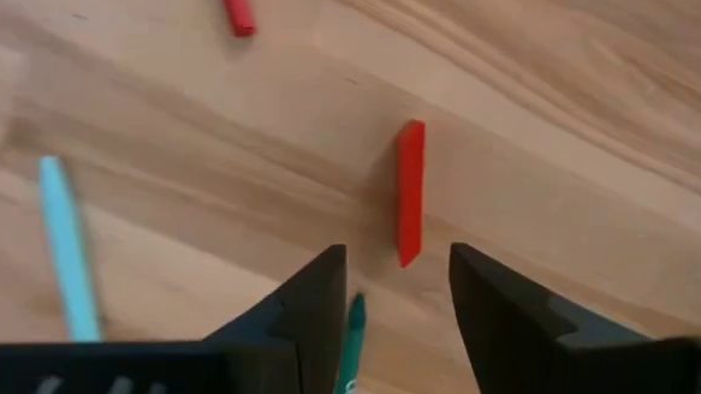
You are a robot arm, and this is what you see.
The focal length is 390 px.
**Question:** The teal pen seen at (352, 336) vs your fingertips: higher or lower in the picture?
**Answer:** lower

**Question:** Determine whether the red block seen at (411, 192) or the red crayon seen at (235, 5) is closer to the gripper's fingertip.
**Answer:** the red block

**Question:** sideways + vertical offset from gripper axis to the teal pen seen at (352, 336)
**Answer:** 1.6 centimeters to the left; 5.5 centimeters down

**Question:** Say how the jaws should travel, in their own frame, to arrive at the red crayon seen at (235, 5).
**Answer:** 5.4 centimeters to the left; 6.9 centimeters up; 4.8 centimeters forward

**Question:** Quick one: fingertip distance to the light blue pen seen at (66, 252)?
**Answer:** roughly 13.0 centimeters

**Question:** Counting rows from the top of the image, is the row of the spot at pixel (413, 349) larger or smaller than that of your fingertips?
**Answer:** larger

